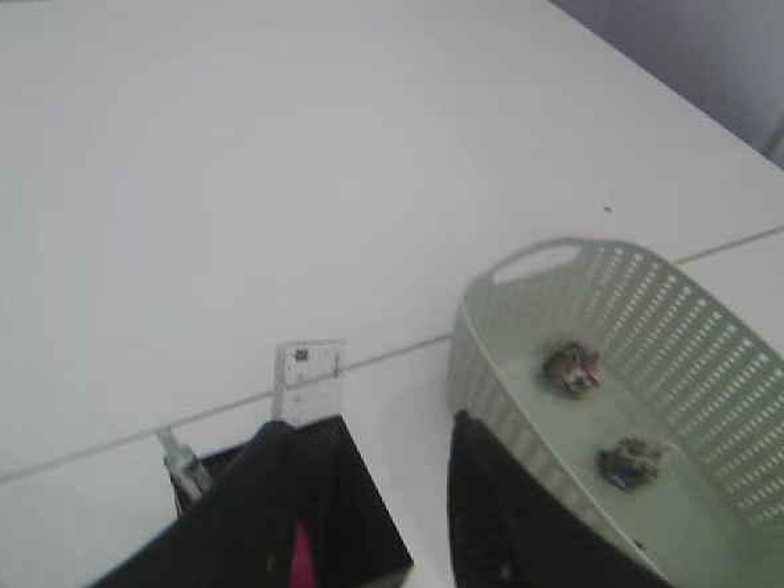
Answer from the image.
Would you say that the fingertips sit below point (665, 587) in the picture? No.
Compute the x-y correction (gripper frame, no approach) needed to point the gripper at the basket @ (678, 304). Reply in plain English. The gripper should go 18.9 cm to the right and 7.7 cm down.
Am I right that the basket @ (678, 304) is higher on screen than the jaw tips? Yes.
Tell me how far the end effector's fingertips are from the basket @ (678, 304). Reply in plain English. Something like 33.9 cm.
